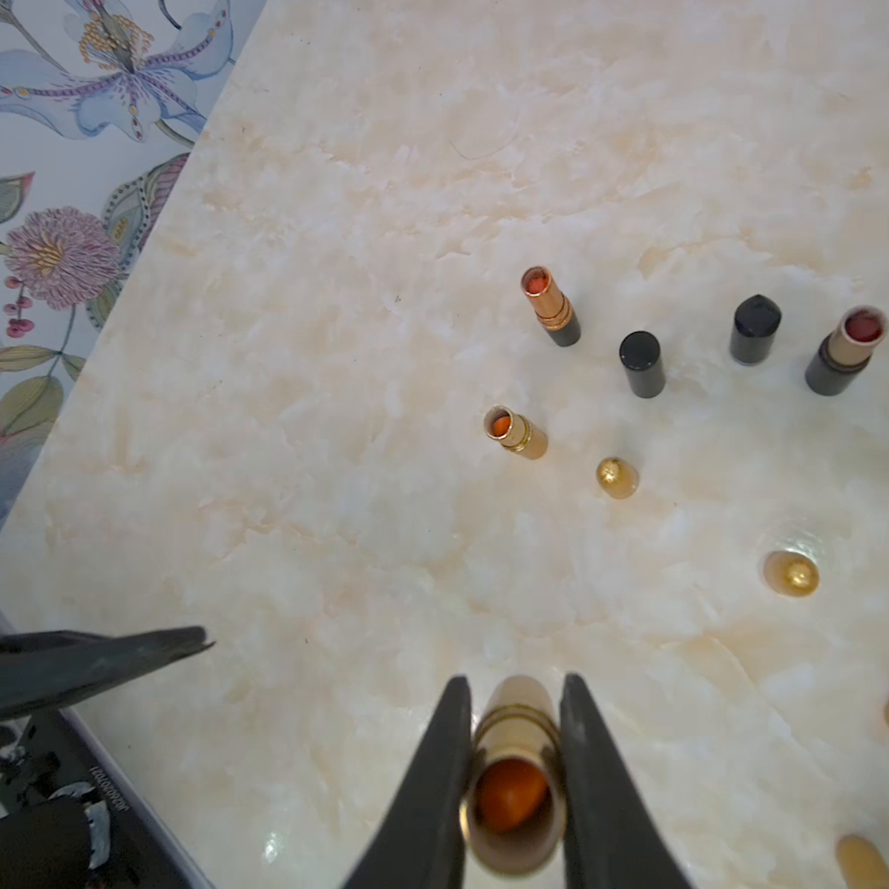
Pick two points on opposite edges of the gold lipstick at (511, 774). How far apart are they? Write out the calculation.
True size ≈ 1.4 cm
Edge pixels: (469, 767), (564, 784)
Apparent size = sqrt((564 - 469)^2 + (784 - 767)^2) = 97 px
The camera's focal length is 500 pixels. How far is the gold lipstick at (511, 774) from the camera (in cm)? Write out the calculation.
Distance = focal length * true size / apparent size = 500 * 1.4 / 97 = 7.2 cm
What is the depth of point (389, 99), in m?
0.420
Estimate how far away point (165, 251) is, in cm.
48.3
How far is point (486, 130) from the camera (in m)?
0.376
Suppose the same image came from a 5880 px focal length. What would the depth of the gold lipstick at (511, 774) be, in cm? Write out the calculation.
Distance = focal length * true size / apparent size = 5880 * 1.4 / 97 = 84.9 cm
